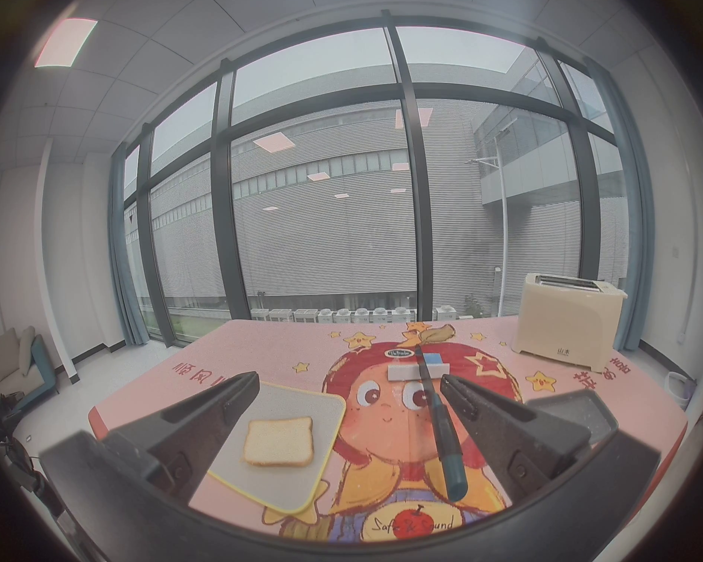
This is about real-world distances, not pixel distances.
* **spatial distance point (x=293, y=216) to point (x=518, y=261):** 1.65 m
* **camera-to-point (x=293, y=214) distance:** 1.35 m
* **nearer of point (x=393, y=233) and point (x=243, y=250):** point (x=393, y=233)
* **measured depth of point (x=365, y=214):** 1.26 m
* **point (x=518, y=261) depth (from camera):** 1.10 m
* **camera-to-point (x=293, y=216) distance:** 1.35 m
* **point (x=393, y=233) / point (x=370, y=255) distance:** 0.22 m
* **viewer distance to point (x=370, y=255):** 1.32 m
